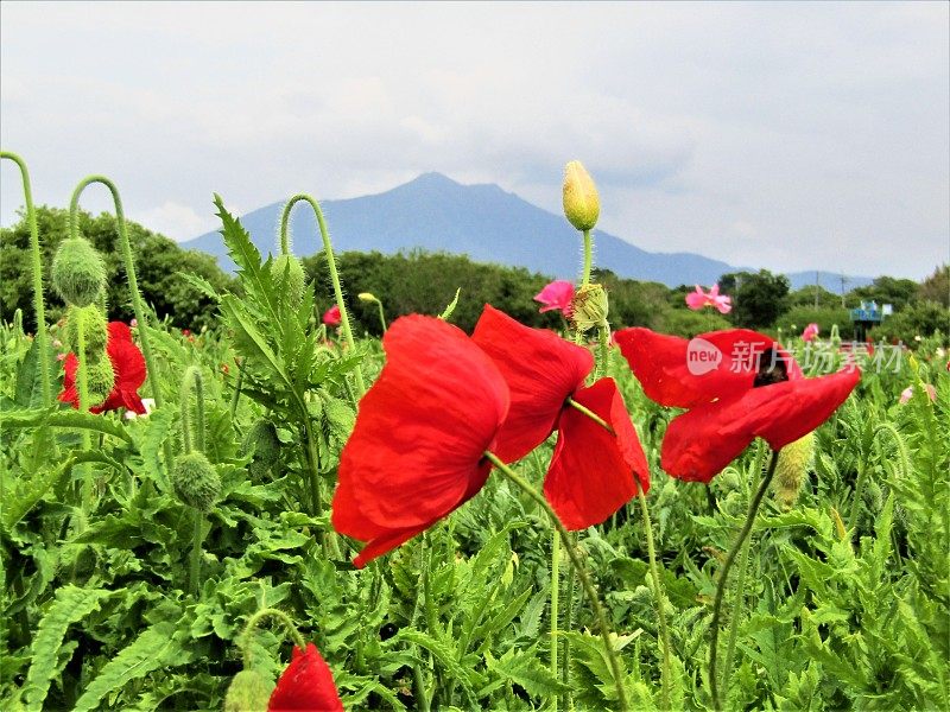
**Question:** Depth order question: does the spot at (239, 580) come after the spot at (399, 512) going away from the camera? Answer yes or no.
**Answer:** Yes.

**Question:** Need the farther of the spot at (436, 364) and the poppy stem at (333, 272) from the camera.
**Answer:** poppy stem at (333, 272)

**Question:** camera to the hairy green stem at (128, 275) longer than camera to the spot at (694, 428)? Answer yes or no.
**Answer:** Yes.

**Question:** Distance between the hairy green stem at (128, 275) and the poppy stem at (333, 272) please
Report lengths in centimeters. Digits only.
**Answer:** 7.5

